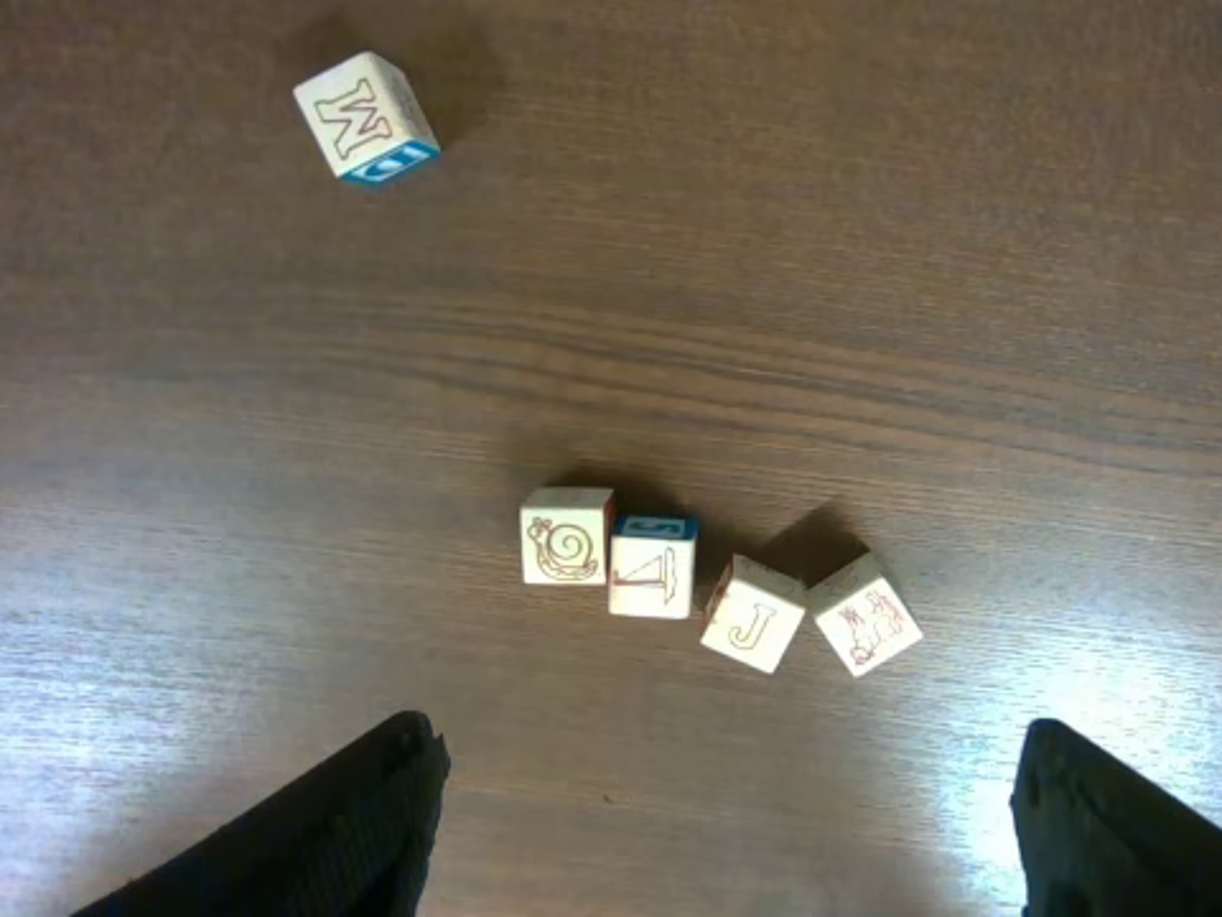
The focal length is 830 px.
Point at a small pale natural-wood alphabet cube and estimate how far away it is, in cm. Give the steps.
Position in the image: (563, 510)
Endpoints: (566, 487), (566, 584)
Span in pixels = 584 - 487 = 97 px
Actual span: about 3.6 cm
Distance = focal length * actual span / span in pixels = 830 * 3.6 / 97 = 30.8 cm
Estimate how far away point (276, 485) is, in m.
0.33
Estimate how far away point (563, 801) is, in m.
0.36
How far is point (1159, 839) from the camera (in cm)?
6.6
